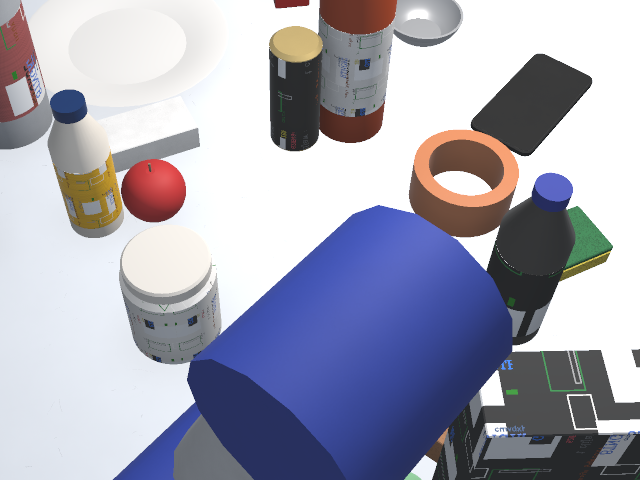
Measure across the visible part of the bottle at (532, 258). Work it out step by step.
Actual size ≈ 6.0 cm
Endpoints: (494, 243), (562, 270)
Size in the image = sqrt((562 - 494)^2 + (270 - 243)^2) = 73 px
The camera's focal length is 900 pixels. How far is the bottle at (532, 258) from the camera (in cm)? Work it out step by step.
Distance from the camera = focal length * actual size / size in the image = 900 * 6.0 / 73 = 74.0 cm
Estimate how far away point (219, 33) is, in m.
1.07
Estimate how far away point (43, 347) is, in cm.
81.9
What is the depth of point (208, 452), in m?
0.49
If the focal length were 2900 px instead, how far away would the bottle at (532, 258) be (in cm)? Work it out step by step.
Distance from the camera = focal length * actual size / size in the image = 2900 * 6.0 / 73 = 238.4 cm
